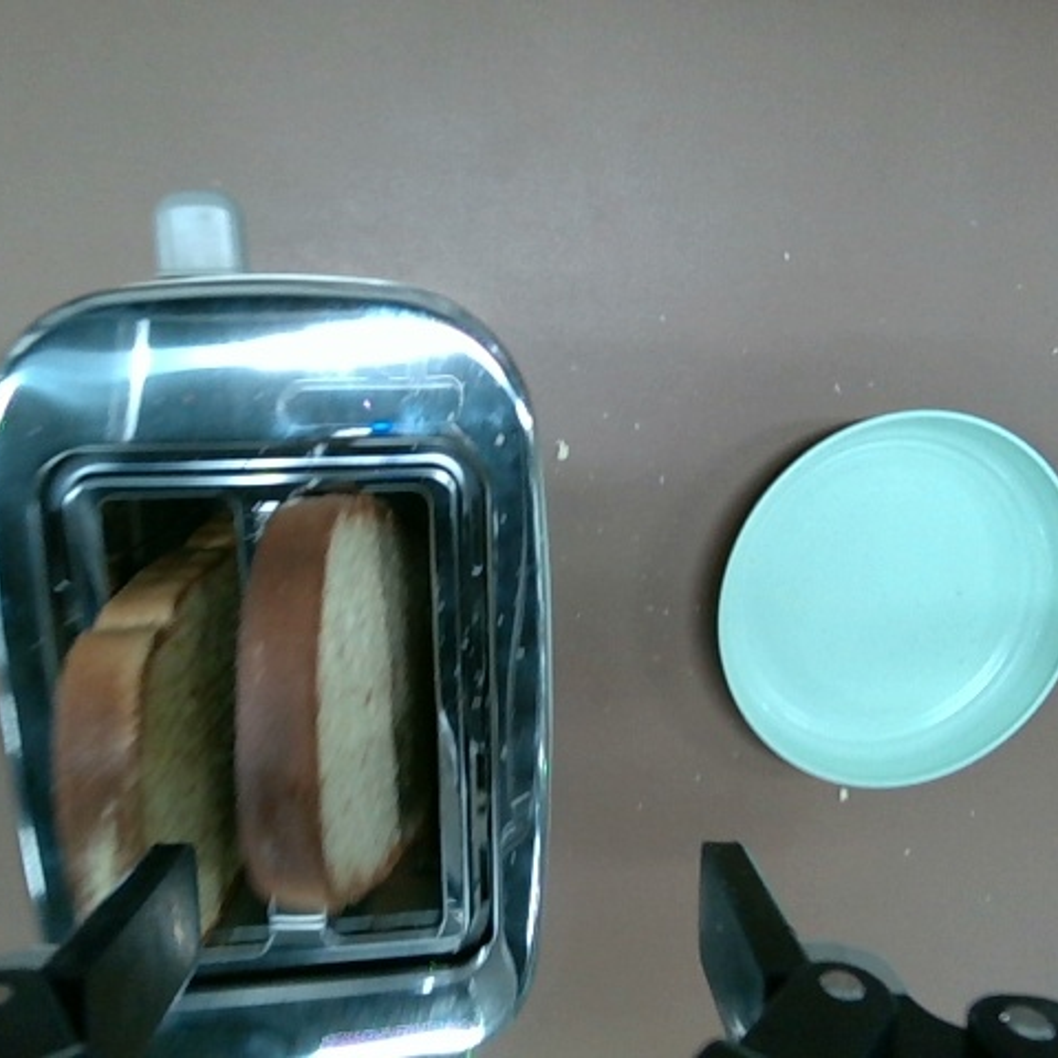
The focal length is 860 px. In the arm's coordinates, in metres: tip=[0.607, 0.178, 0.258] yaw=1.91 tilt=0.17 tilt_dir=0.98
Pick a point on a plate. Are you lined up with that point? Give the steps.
Plate: at (902, 600)
Spot straight below the gripper: (439, 691)
Offset right in the image ≈ 0.248 m
Offset up in the image ≈ -0.040 m (as if seen from straight overhead; perspective puts the point's pixel above the landing spot)
Image right, in the arm's axes = (cos(yaw), sin(yaw)) = (cos(1.91), sin(1.91)) = (-0.333, 0.943)
Image up, in the arm's axes = (-sin(yaw), cos(yaw)) = (-0.943, -0.333)
Move = offset right × image right + offset up × image up = 0.248 × (-0.333, 0.943) + (-0.040) × (-0.943, -0.333) = (-0.045, 0.247) m
Target = tip + move = (0.607, 0.178) + (-0.045, 0.247) = (0.562, 0.425) m
Length of the move = √((-0.045)² + 0.247²) = 0.251 m
Lined up (within 0.02 m)? 0.251 ≥ 0.02, so no
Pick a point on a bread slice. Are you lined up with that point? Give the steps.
Bread slice: at (333, 772)
Spot straight below the gripper: (439, 691)
Offset right in the image ≈ -0.026 m
Offset up in the image ≈ 0.002 m
Image right, in the arm's axes = (cos(yaw), sin(yaw)) = (cos(1.91), sin(1.91)) = (-0.333, 0.943)
Image up, in the arm's axes = (-sin(yaw), cos(yaw)) = (-0.943, -0.333)
Move = offset right × image right + offset up × image up = -0.026 × (-0.333, 0.943) + 0.002 × (-0.943, -0.333) = (0.007, -0.025) m
Target = tip + move = (0.607, 0.178) + (0.007, -0.025) = (0.614, 0.153) m
Length of the move = √(0.007² + (-0.025)²) = 0.026 m
Lined up (within 0.02 m)? 0.026 ≥ 0.02, so no
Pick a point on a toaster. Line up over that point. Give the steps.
Toaster: at (186, 397)
Spot straight below the gripper: (439, 691)
Offset right in the image ≈ -0.061 m
Offset up in the image ≈ 0.085 m
Image right, in the arm's axes = (cos(yaw), sin(yaw)) = (cos(1.91), sin(1.91)) = (-0.333, 0.943)
Image up, in the arm's axes = (-sin(yaw), cos(yaw)) = (-0.943, -0.333)
Move = offset right × image right + offset up × image up = -0.061 × (-0.333, 0.943) + 0.085 × (-0.943, -0.333) = (-0.060, -0.086) m
Target = tip + move = (0.607, 0.178) + (-0.060, -0.086) = (0.547, 0.092) m
Length of the move = √((-0.060)² + (-0.086)²) = 0.105 m
Lined up before moving (within 0.02 m)? 0.105 ≥ 0.02, so no
